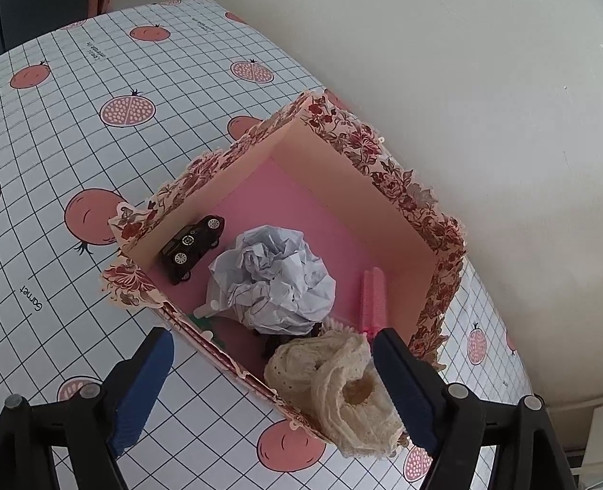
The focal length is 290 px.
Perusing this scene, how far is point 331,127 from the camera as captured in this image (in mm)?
281

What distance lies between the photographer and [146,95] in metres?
0.31

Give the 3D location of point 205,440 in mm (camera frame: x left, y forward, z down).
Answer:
(79, 204, 170)

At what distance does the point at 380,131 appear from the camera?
20.65 inches

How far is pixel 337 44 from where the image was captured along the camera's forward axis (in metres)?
0.47

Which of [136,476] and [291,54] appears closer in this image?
[136,476]

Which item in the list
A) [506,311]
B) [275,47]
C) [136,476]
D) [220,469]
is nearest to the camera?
[136,476]

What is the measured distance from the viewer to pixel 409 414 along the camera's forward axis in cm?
7.8

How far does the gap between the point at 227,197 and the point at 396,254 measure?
0.21 metres

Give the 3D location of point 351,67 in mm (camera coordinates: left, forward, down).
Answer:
(-104, 481, -337)

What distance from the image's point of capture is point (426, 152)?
0.49m

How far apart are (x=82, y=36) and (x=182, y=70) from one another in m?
0.23

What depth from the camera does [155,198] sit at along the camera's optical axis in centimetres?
14.9

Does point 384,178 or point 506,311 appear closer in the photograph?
point 384,178

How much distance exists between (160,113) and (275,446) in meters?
0.39

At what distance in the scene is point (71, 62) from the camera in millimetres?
270

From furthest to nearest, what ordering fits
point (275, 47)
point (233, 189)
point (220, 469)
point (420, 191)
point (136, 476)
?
point (275, 47), point (233, 189), point (420, 191), point (220, 469), point (136, 476)

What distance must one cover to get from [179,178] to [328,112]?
0.17m

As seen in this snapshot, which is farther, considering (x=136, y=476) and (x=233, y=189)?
(x=233, y=189)

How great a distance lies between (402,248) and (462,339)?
0.21 metres

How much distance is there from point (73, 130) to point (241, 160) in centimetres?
21.7

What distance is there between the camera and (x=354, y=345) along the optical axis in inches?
7.44

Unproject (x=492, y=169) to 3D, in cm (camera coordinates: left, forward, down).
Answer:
(-33.6, 42.3, -13.2)
